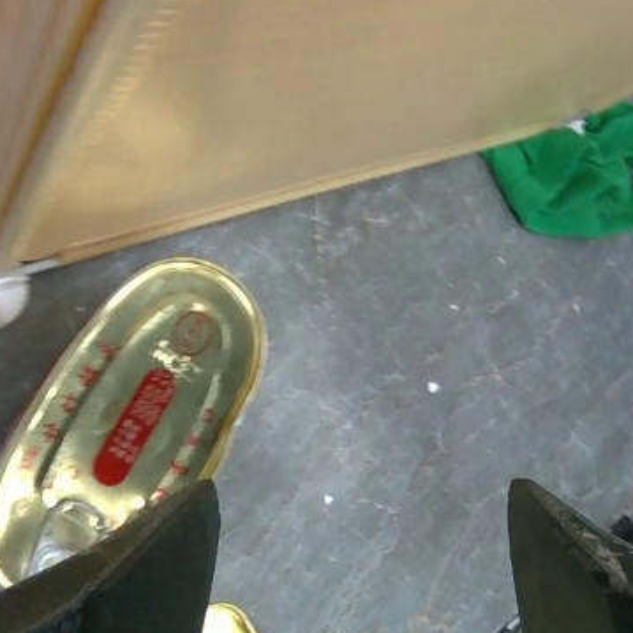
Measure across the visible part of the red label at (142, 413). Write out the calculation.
Real size ≈ 4.9 cm
Endpoints: (102, 481), (168, 371)
Apparent size = √((168 - 102)² + (481 - 371)²) = 128 px
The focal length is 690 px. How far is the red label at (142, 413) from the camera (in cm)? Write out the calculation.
Depth = focal length × real size / apparent size = 690 × 4.9 / 128 = 26.4 cm
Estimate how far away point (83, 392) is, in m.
0.251
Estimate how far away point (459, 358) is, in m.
0.422
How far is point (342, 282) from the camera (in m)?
0.377
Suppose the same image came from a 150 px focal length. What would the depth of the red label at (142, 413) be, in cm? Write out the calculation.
Depth = focal length × real size / apparent size = 150 × 4.9 / 128 = 5.7 cm
